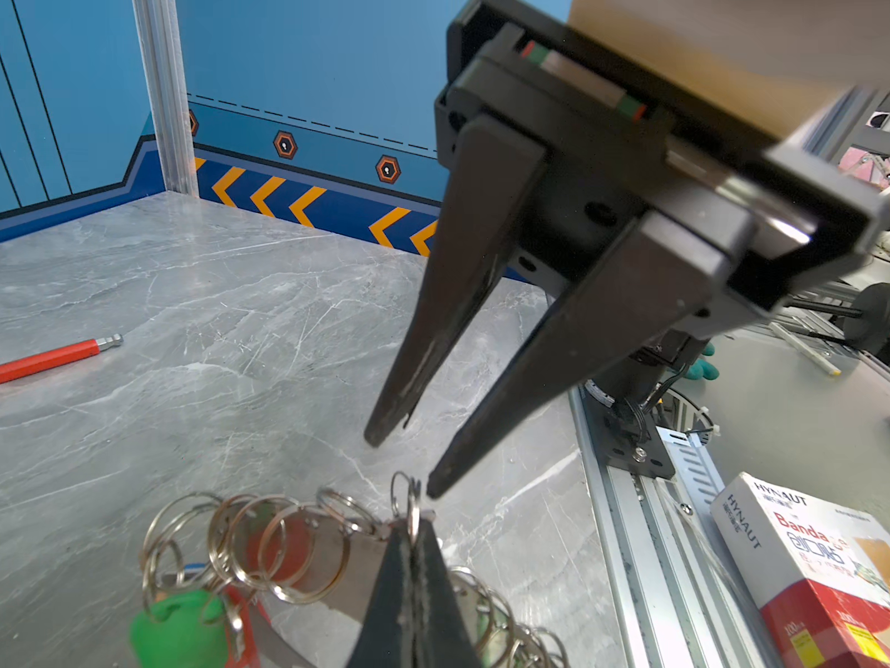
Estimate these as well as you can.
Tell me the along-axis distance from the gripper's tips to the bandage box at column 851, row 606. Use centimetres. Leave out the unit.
6.7

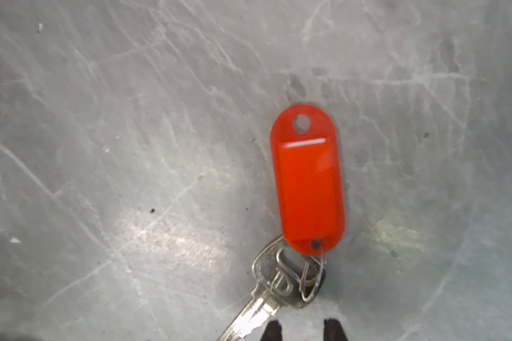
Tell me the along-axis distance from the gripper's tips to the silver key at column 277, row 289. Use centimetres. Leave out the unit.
2.2

